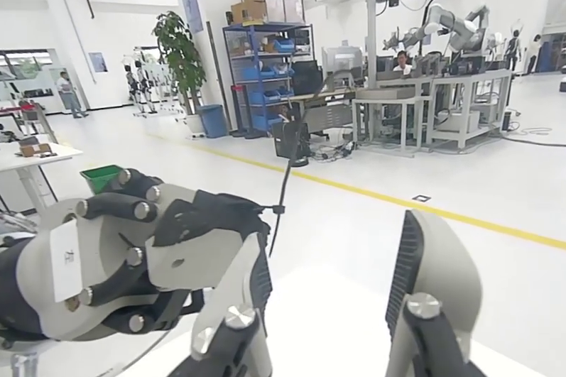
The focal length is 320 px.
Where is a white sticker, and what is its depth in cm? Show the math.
Location: (64, 238)
Opposite edges: (62, 224), (69, 297)
Apparent size = √((69 − 62)² + (297 − 224)²) = 73 px
Actual size ≈ 3.8 cm
Depth = focal length × actual size / apparent size = 320 × 3.8 / 73 = 16.7 cm
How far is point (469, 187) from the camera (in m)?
2.759
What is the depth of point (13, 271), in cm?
16.4
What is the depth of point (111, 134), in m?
5.104
